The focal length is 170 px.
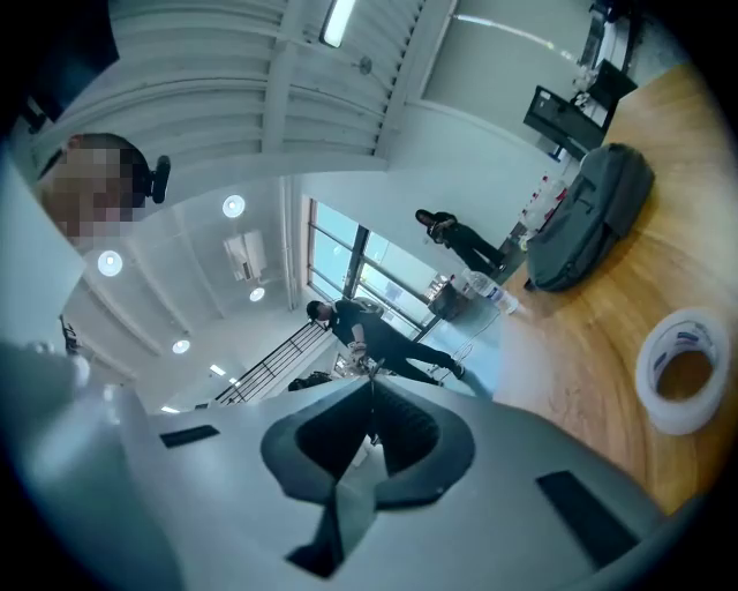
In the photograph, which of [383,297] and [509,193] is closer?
[509,193]

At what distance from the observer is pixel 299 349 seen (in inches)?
257.87

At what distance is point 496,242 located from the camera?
229.9 cm

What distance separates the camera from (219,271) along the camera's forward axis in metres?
4.557

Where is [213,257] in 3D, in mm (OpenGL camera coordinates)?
(-4676, 989, -4151)

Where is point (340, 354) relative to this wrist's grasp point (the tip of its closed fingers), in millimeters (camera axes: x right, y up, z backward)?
(-1400, -3024, -7933)

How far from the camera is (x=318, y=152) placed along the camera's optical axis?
1673 mm

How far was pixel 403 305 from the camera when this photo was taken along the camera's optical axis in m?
4.671

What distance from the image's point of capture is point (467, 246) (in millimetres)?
2306

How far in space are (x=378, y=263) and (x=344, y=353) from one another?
200.87 inches

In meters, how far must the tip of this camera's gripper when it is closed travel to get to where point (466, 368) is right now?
2.059

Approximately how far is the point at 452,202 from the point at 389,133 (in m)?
1.566

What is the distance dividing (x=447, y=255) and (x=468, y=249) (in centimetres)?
59.8

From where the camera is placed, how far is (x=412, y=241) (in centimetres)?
319.8

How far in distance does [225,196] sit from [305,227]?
8.060 ft

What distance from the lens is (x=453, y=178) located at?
2.211 metres

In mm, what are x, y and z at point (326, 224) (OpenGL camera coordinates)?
(-1248, 1926, -4793)

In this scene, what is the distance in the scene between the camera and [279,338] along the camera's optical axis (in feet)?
21.697

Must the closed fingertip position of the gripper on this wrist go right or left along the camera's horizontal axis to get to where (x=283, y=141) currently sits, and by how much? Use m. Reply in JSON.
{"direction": "left", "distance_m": 0.830}

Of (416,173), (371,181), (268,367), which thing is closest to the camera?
(416,173)

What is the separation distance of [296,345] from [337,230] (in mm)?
4844

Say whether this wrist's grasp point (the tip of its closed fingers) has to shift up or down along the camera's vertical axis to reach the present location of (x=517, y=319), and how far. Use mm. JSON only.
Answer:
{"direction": "down", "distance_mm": 42}

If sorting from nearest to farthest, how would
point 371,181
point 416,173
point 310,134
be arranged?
point 310,134 → point 416,173 → point 371,181

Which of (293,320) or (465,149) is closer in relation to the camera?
(465,149)

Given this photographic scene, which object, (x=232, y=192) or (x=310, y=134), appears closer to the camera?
(x=310, y=134)

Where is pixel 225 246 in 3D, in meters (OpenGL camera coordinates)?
(-4.029, 1.242, -3.968)

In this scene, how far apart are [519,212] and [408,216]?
1.789 metres
